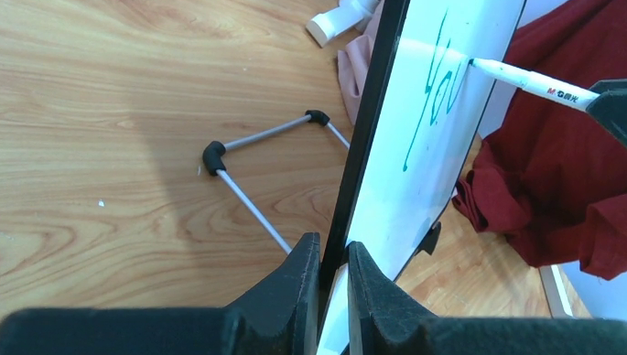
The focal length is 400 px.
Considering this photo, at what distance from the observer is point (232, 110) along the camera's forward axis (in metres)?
0.300

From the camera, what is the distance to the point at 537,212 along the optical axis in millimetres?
615

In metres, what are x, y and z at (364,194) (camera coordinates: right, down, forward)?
(0.017, 0.006, 0.130)

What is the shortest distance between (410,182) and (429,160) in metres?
0.025

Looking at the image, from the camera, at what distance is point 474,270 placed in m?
0.443

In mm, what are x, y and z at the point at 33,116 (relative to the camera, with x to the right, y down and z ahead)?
(-134, -29, 197)

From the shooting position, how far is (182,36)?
0.304m

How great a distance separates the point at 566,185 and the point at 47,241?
2.051ft

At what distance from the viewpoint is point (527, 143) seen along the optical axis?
66.3 centimetres

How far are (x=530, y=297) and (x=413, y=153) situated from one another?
47.2 centimetres

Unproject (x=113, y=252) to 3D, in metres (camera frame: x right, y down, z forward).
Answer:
(-0.093, 0.035, 0.187)

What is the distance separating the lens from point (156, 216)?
0.697 feet

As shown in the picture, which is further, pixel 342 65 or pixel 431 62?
pixel 342 65

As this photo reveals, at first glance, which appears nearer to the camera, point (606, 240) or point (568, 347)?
point (568, 347)

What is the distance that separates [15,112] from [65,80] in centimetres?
3.5

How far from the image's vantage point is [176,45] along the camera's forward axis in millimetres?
295

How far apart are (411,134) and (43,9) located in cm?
22.0

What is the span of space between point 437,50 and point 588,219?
419 mm

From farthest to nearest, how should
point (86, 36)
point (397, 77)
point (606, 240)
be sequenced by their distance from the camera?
point (606, 240)
point (86, 36)
point (397, 77)

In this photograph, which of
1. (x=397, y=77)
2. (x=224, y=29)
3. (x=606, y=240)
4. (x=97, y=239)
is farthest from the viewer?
(x=606, y=240)

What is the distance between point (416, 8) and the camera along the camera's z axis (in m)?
0.108

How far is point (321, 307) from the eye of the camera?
13.8cm

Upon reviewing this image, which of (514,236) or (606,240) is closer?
(606,240)
